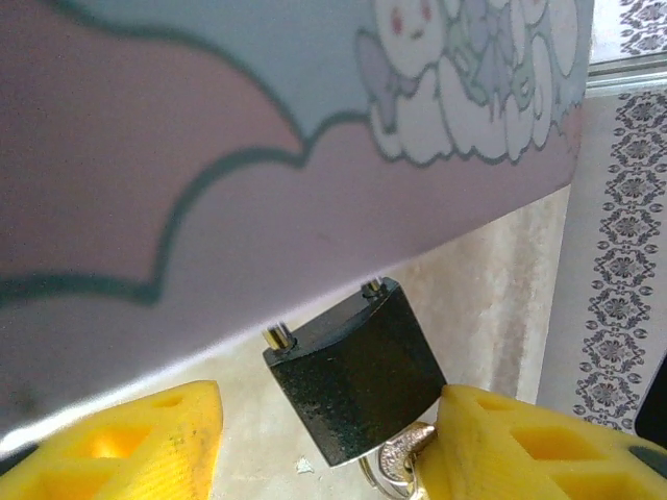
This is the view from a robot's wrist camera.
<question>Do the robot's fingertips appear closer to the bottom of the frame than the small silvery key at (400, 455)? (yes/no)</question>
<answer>no</answer>
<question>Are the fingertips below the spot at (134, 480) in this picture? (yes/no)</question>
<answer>no</answer>
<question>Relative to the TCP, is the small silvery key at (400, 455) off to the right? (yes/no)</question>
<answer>yes</answer>
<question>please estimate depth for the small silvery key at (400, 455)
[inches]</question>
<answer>3.5</answer>
